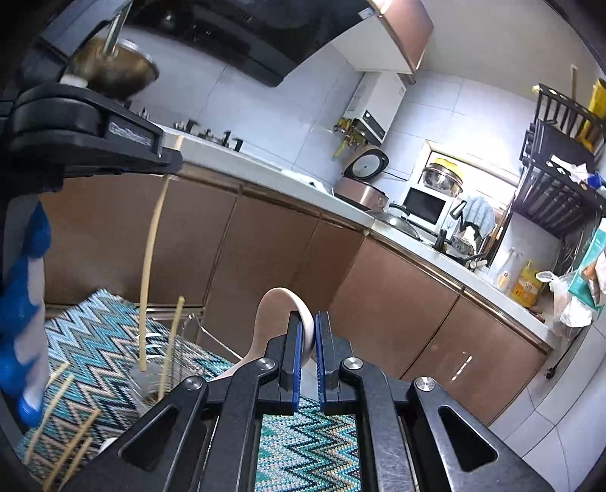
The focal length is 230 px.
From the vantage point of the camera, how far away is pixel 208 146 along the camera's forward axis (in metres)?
0.371

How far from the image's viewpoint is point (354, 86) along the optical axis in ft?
3.801

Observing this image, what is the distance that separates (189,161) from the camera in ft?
1.180

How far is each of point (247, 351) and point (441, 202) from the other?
127.7 centimetres

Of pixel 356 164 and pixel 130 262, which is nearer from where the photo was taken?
pixel 130 262

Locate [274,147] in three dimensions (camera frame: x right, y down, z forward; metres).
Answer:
(-0.174, -0.558, 1.077)

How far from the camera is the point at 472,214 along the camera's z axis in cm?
91.2

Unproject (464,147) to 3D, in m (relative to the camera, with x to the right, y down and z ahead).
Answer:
(1.022, -0.722, 1.152)

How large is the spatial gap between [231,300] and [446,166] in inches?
56.14

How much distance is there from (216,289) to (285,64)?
0.933m

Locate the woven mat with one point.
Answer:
[99,341]

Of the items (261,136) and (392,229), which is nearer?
(392,229)

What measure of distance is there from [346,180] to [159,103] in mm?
1097

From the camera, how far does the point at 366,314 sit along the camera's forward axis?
910mm

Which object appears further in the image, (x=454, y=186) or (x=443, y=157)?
(x=443, y=157)

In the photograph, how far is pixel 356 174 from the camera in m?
1.416

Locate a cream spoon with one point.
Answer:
[284, 322]

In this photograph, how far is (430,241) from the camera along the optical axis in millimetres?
1224

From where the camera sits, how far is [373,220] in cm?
90.4
